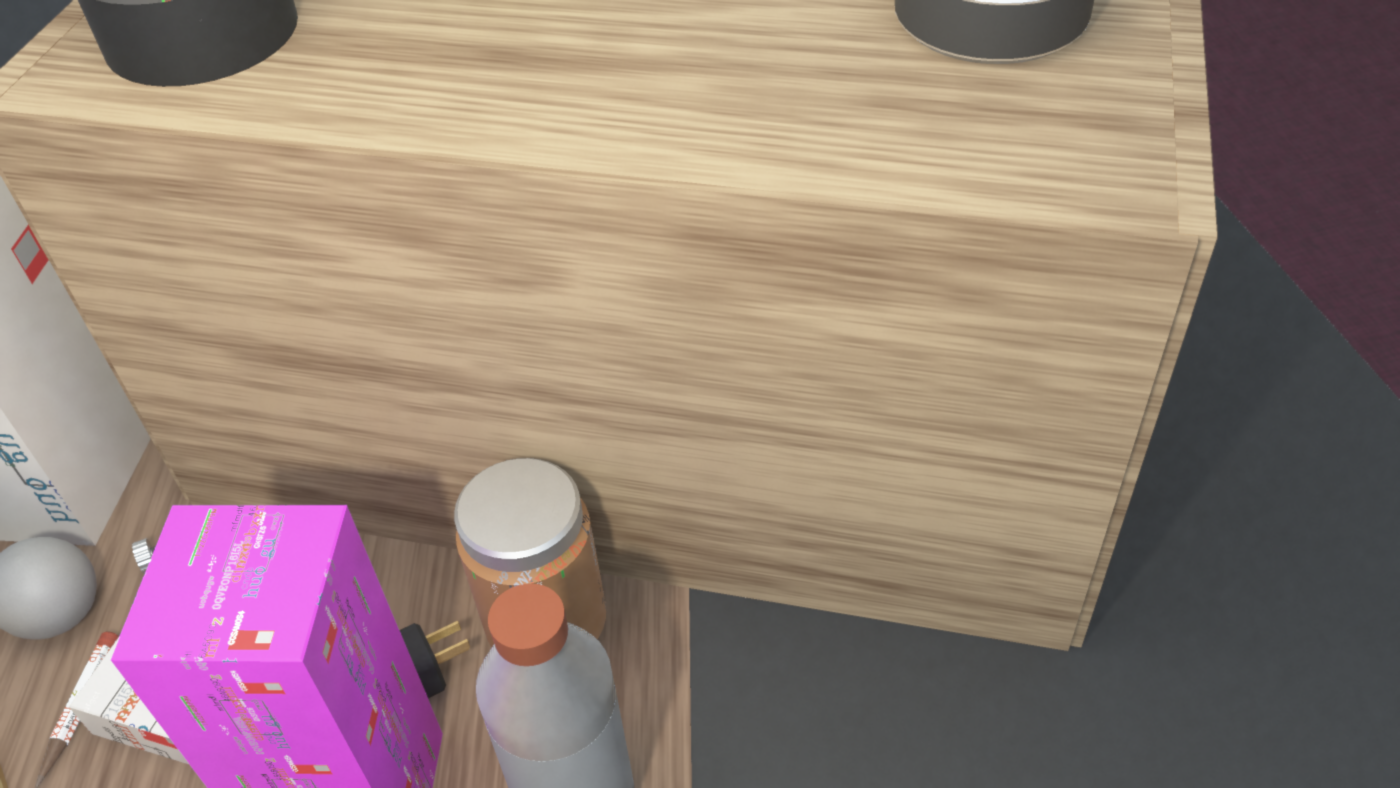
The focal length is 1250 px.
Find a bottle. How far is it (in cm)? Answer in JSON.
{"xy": [550, 697], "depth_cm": 50.2}
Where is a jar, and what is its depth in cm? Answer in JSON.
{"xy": [529, 539], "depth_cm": 58.9}
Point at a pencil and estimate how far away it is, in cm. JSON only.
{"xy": [68, 716], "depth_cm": 64.5}
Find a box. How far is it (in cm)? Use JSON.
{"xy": [276, 653], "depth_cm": 45.2}
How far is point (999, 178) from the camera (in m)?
0.478
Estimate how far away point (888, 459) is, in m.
0.574
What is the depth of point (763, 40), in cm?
55.2
